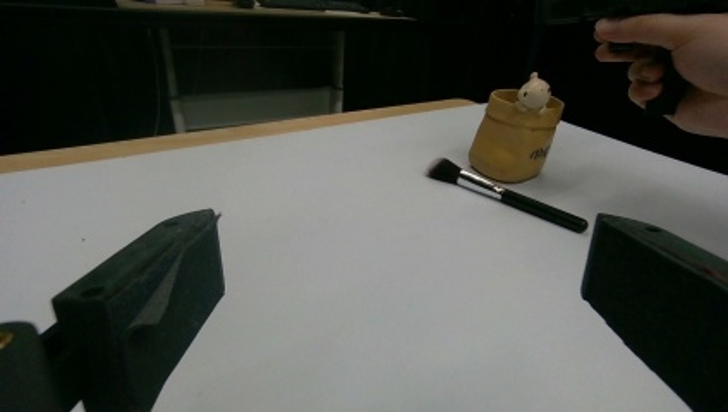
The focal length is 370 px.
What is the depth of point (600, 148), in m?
0.494
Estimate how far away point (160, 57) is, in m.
1.441
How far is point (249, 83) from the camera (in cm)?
172.0
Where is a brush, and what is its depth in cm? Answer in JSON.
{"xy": [445, 172], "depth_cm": 37.0}
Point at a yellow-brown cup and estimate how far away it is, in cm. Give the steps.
Pixel: (512, 143)
Edge pixels: (481, 123), (549, 147)
Apparent size = √((549 − 481)² + (147 − 123)²) = 72 px
Actual size ≈ 7.1 cm
Depth = focal length × actual size / apparent size = 370 × 7.1 / 72 = 36.5 cm
